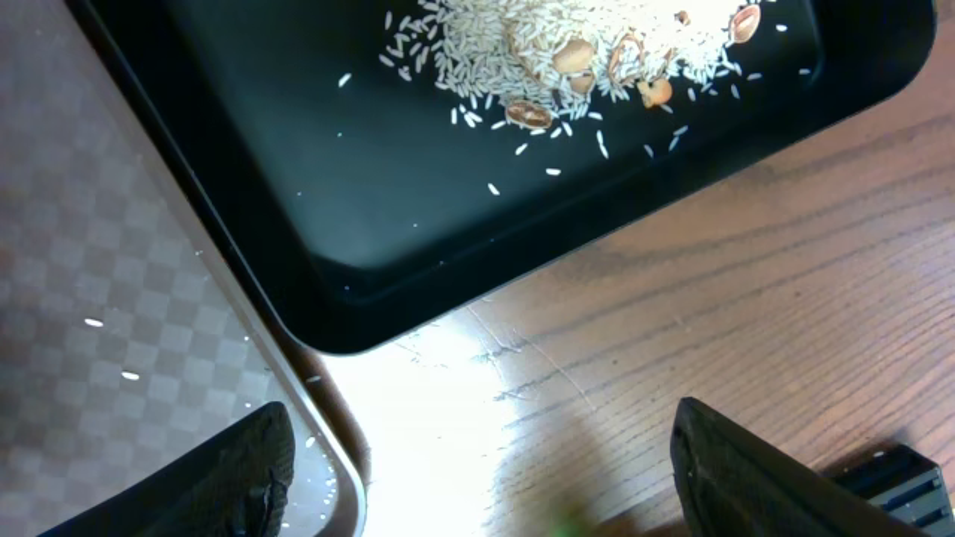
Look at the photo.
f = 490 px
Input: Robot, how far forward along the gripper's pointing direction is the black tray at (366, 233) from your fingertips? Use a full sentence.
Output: The fingertips would come level with the black tray after a forward move of 13.0 cm.
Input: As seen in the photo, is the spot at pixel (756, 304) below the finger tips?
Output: No.
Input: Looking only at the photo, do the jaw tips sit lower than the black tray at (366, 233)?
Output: Yes.
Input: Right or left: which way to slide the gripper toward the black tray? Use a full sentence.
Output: For alignment with the black tray, the direction of travel is left.
